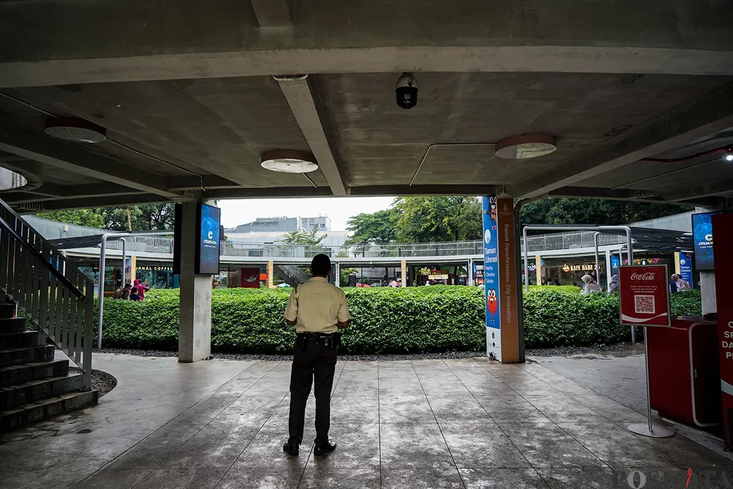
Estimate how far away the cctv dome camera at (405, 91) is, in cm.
427.3
